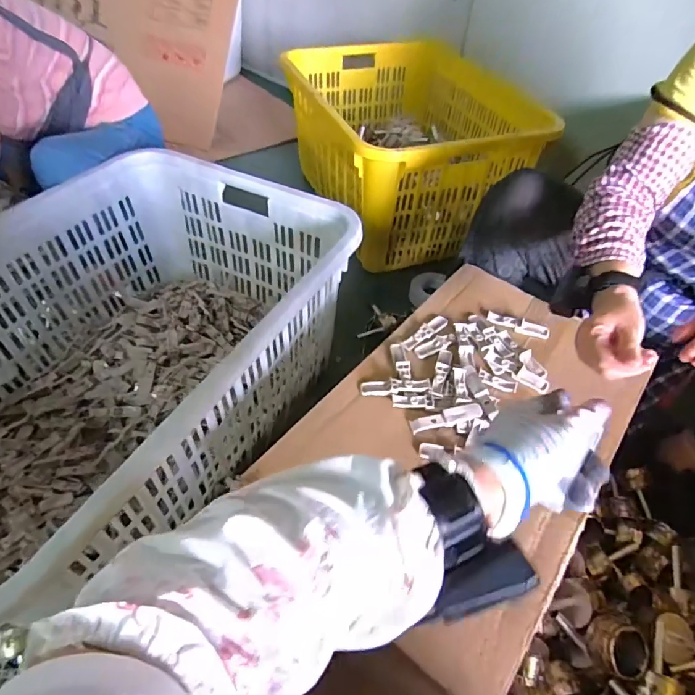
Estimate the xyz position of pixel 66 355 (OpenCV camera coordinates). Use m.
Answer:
(-0.625, 0.019, 1.034)

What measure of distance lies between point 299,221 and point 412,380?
458 mm

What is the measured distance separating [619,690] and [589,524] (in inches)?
10.73

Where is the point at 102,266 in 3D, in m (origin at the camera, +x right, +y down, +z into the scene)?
(-0.555, -0.183, 1.054)

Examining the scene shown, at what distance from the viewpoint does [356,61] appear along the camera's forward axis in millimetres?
1677

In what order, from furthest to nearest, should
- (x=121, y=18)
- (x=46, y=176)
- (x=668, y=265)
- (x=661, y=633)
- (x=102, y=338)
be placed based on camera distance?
1. (x=121, y=18)
2. (x=102, y=338)
3. (x=46, y=176)
4. (x=668, y=265)
5. (x=661, y=633)

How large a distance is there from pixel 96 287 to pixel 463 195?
3.201 ft

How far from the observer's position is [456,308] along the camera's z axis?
816 mm

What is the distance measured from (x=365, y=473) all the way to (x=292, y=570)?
86 millimetres

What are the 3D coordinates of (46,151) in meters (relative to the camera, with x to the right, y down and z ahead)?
(-0.611, -0.398, 0.944)

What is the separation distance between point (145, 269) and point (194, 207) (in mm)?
212

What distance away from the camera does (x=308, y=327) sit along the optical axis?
89.2 cm

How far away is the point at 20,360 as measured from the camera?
955 millimetres

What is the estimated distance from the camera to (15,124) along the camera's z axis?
3.367ft

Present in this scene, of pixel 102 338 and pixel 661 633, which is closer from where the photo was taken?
pixel 661 633

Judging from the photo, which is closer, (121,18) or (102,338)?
(102,338)

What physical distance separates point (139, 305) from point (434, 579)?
1021 mm

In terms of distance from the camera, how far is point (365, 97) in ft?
5.729

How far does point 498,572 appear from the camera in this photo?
12.12 inches

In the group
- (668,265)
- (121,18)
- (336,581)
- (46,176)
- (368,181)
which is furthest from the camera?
(121,18)

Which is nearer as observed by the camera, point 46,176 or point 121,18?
point 46,176

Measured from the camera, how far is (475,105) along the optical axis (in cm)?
155.9

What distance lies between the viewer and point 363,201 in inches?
49.73
